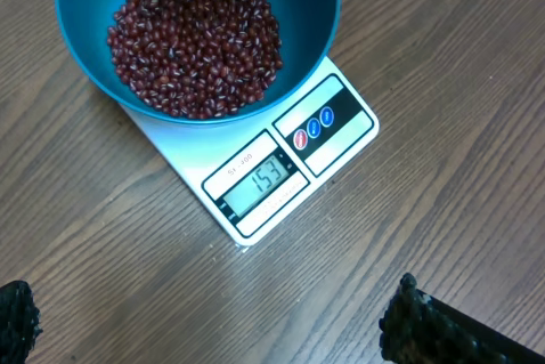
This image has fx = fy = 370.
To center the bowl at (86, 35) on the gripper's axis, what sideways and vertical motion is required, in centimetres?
Slide 8.4 centimeters to the left and 4.7 centimeters up.
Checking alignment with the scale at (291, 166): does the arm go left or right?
My answer: right.
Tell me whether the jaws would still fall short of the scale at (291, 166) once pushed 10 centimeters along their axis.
yes
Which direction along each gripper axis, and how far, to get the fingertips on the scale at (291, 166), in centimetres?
Measured from the fingertips in the gripper frame, the scale at (291, 166) lies 5.7 centimeters to the right, 5.0 centimeters down and 19.1 centimeters forward.
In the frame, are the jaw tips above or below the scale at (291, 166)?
In the frame, the jaw tips are below the scale at (291, 166).
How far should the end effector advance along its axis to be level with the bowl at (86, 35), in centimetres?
17.8 centimeters in the pointing direction.
